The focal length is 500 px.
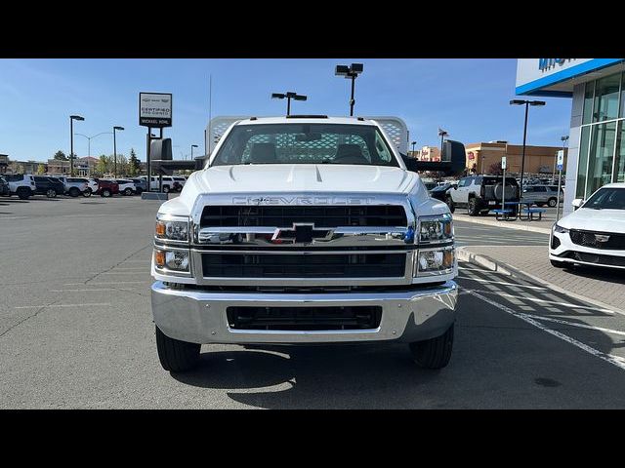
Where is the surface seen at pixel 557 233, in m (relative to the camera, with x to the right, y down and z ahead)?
(4.15, -0.01, 8.48)

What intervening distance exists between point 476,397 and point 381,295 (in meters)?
1.10

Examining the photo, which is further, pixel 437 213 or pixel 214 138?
pixel 214 138

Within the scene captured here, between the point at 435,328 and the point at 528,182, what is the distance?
44.9 m

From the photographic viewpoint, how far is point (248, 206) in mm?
3191

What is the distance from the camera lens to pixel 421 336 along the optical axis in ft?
10.8

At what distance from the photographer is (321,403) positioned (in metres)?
3.41

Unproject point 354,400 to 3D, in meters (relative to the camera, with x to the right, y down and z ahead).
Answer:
(0.29, 1.15, 3.47)

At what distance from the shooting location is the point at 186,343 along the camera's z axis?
368cm

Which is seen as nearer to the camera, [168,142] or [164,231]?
[164,231]

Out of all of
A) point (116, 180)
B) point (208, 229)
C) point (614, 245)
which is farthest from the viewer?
point (116, 180)

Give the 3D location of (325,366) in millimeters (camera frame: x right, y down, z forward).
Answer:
(108, 1087, 4113)

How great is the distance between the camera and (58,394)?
3.49 metres

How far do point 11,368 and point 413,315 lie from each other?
3182 millimetres

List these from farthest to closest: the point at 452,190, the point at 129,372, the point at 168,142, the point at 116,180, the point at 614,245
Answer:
the point at 116,180 → the point at 452,190 → the point at 614,245 → the point at 168,142 → the point at 129,372

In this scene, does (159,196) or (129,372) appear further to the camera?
(159,196)

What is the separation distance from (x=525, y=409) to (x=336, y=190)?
1.93 meters

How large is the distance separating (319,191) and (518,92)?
60.8 ft

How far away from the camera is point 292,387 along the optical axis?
368cm

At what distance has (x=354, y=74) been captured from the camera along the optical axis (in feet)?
70.0

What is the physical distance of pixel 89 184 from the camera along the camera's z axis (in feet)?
145

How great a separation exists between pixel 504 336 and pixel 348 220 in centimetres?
266

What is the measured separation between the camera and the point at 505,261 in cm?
923
